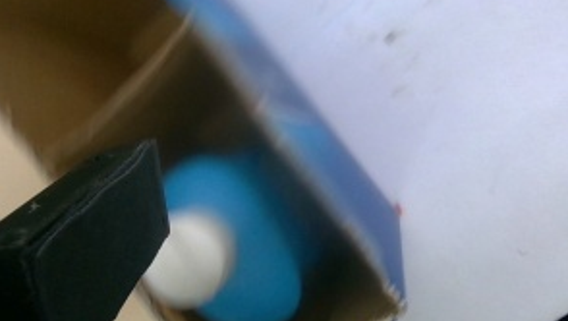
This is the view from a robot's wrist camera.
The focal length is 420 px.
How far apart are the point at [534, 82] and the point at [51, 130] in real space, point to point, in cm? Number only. 31.5
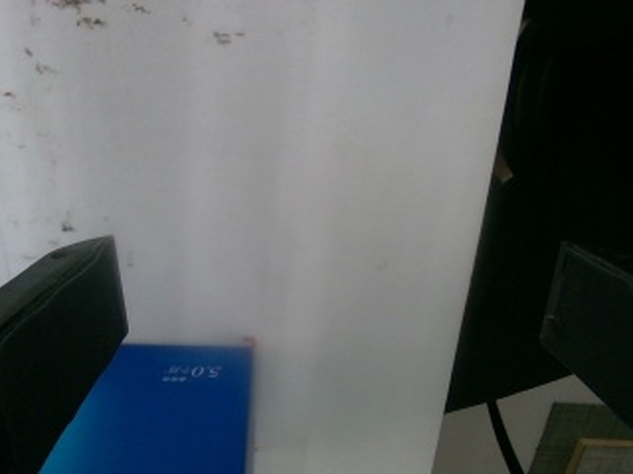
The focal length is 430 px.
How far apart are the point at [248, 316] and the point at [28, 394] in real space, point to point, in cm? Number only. 22.0
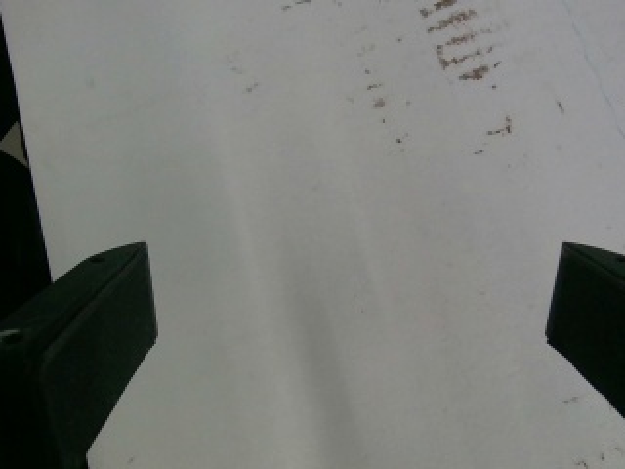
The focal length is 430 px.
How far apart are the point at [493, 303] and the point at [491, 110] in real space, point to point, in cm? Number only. 10.0
